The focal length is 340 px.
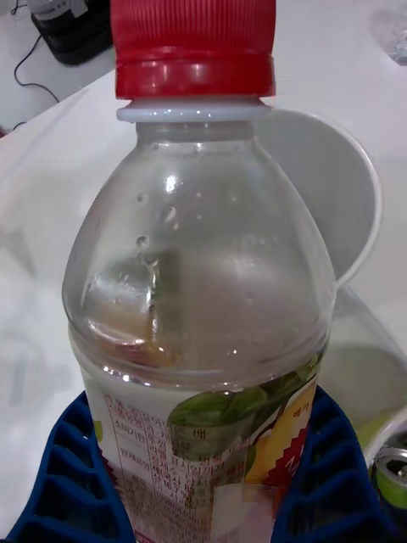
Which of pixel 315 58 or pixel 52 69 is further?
pixel 52 69

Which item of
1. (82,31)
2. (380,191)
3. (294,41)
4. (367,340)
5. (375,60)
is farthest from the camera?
(82,31)

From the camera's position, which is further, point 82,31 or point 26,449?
point 82,31

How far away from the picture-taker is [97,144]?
65.8cm

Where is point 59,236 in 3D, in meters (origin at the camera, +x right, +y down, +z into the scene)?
(-0.253, -0.068, 0.599)

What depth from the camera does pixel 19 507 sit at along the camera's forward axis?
44.3 cm

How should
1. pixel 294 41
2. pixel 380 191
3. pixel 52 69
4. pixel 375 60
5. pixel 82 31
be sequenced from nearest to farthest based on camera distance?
pixel 380 191 → pixel 375 60 → pixel 294 41 → pixel 82 31 → pixel 52 69

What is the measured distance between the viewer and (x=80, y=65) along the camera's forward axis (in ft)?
6.66

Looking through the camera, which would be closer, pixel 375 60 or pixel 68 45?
pixel 375 60

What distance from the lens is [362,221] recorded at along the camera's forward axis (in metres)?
0.27

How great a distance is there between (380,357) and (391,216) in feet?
0.67

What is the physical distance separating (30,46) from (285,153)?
8.713ft

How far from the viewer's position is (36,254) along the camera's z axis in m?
0.59

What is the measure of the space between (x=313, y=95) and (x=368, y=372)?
1.551ft

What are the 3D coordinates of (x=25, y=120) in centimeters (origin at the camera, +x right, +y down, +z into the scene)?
(-103.6, -91.2, 194.9)

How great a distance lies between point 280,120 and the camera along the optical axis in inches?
12.21

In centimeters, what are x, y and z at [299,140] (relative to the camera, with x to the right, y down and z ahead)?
(9.4, -12.6, 31.2)

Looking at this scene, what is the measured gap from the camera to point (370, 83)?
0.57 m

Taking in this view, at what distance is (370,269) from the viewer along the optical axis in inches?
17.94

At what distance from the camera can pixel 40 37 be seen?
2.23 metres

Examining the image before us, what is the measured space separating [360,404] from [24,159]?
747 millimetres

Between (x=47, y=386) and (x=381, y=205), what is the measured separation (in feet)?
1.63

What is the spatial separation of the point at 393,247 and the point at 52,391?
53.7 cm
